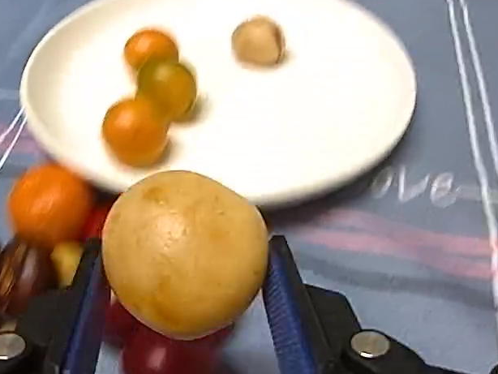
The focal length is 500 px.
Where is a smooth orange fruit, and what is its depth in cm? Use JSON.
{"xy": [49, 201], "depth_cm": 23.2}
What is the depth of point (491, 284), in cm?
20.1
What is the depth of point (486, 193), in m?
0.244
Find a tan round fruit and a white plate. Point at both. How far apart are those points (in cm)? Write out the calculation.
Tan round fruit: at (185, 248), depth ≈ 10.1 cm
White plate: at (288, 131), depth ≈ 30.0 cm
Difference across the image ≈ 6.5 cm
Depth difference = 30.0 - 10.1 = 19.9 cm
Distance = √(difference across the image² + depth difference²) = √(6.5² + 19.9²) = 20.9 cm
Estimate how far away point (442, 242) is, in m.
0.226
